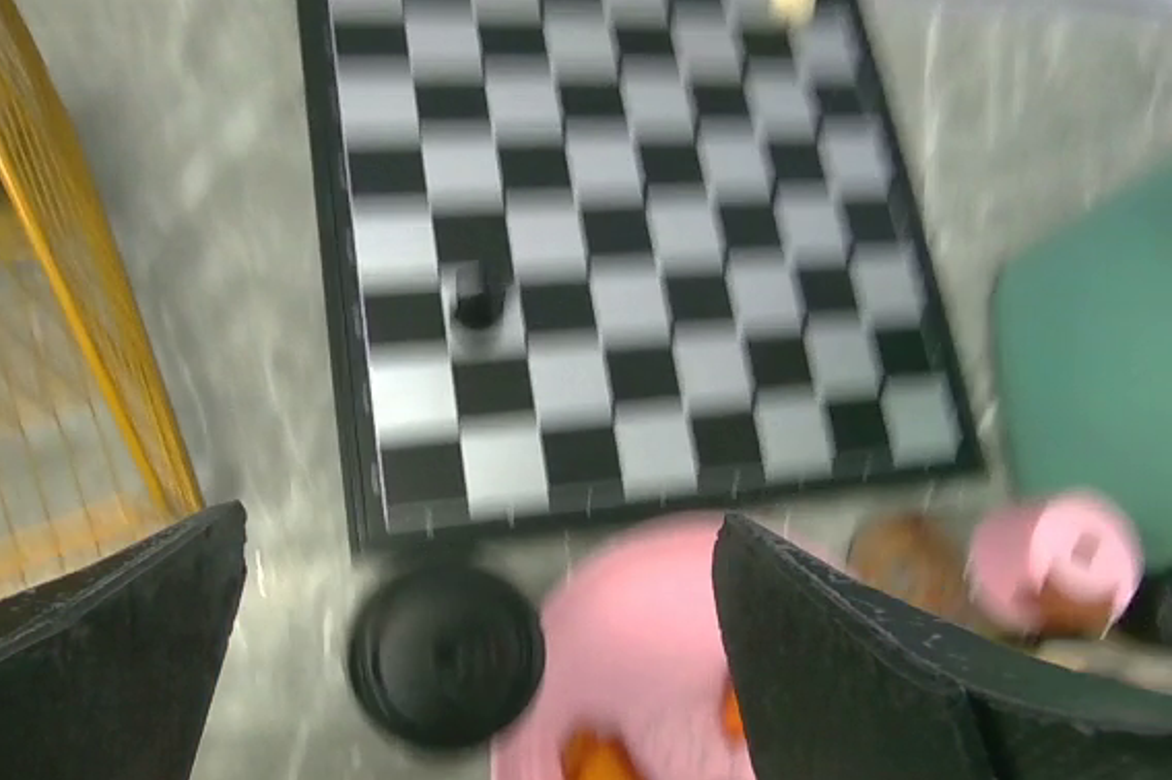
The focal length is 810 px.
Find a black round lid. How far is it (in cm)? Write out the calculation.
Pixel: (444, 661)
Endpoints: (349, 657), (543, 657)
Apparent span = 543 - 349 = 194 px
True span ~ 6.0 cm
Distance = focal length * true span / apparent span = 810 * 6.0 / 194 = 25.1 cm
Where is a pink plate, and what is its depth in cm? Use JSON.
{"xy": [638, 663], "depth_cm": 36.2}
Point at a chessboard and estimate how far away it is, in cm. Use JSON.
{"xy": [669, 168], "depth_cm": 40.6}
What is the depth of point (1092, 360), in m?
0.37
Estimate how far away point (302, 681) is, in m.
0.34
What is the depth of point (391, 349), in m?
0.36
